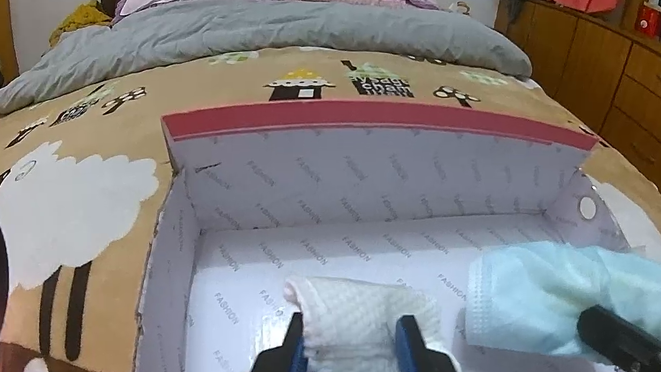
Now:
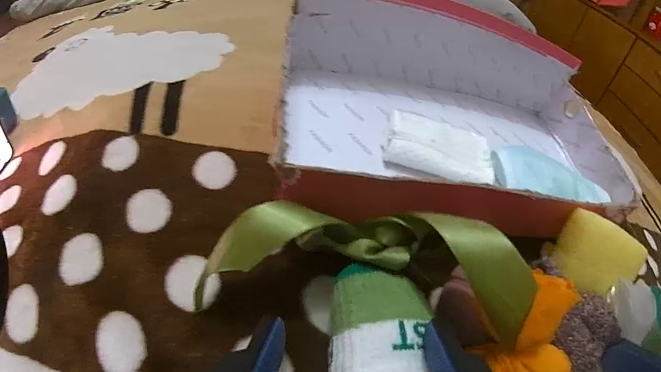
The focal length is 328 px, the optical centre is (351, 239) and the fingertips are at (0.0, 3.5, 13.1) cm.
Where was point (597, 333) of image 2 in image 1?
out of view
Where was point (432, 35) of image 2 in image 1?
[373, 156]
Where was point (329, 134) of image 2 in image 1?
[235, 353]
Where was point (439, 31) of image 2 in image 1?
[383, 149]
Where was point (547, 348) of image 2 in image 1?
out of view
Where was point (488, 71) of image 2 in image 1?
[468, 181]
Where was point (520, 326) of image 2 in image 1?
out of view
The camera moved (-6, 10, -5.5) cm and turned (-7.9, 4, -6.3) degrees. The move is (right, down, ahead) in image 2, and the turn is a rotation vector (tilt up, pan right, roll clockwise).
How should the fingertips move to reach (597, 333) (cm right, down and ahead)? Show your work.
In image 1: out of view, so can't triangulate
Depth by eye ≈ 13.3 cm
Right of the camera ≈ 13.1 cm
Down from the camera ≈ 5.0 cm
From the fingertips = (right, down, depth) − fingertips = (13.1, 5.0, 13.3) − (0.0, 3.5, 13.1) = (13.1, 1.5, 0.2) cm
Between the fingers? no
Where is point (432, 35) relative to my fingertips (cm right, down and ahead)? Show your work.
In image 1: (373, 156)
Lens distortion: too large to triangulate
Depth by eye ≈ 22.9 cm
Right of the camera ≈ 6.8 cm
Down from the camera ≈ -17.0 cm
From the fingertips = (right, down, depth) − fingertips = (6.8, -17.0, 22.9) − (0.0, 3.5, 13.1) = (6.8, -20.5, 9.8) cm
Between the fingers? no
